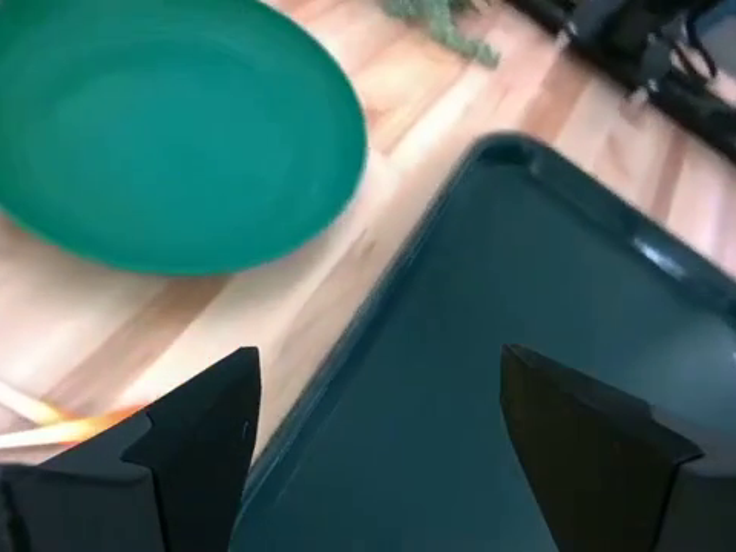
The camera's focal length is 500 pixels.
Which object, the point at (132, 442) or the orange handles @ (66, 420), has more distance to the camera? The orange handles @ (66, 420).
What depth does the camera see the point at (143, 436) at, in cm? 6.3 cm.
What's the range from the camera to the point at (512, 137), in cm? 43.4 cm.
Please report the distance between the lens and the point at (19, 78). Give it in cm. 30.0 cm.
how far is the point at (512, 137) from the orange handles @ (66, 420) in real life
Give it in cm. 38.9 cm.
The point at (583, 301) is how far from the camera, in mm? 408 mm.
